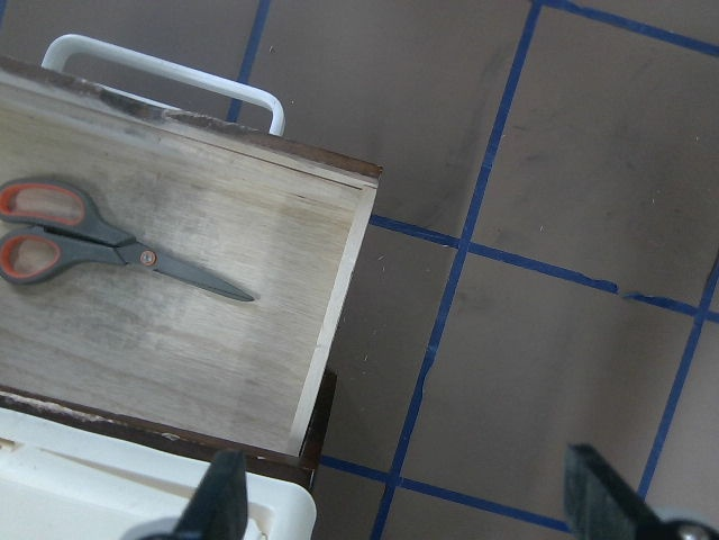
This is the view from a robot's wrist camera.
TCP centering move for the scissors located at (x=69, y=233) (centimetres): left by 22.5, then up by 6.2
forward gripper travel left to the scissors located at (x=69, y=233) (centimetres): 22.0
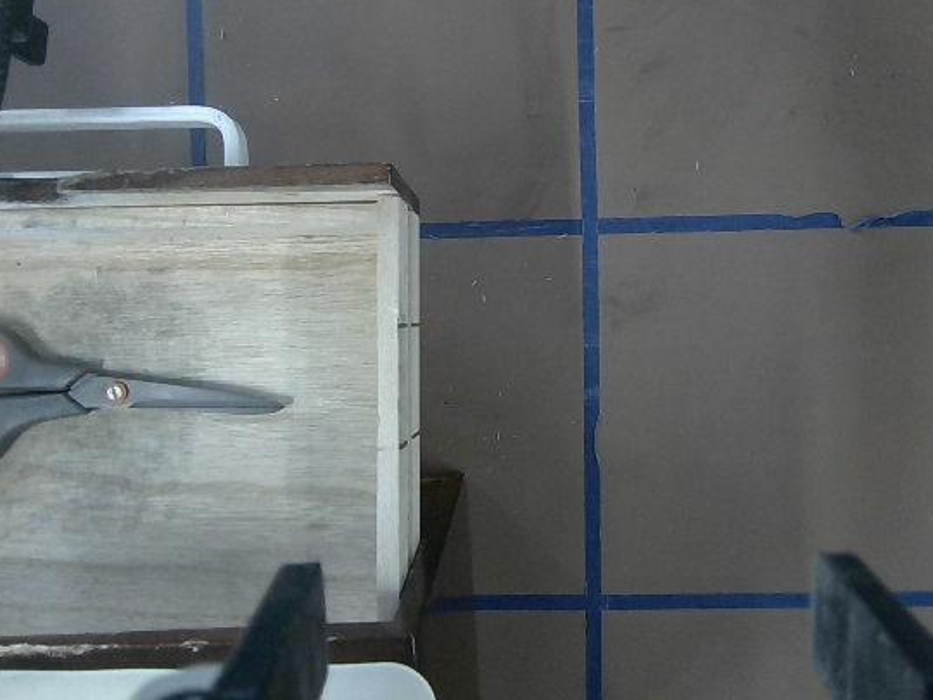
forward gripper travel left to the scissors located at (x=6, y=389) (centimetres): 22.5
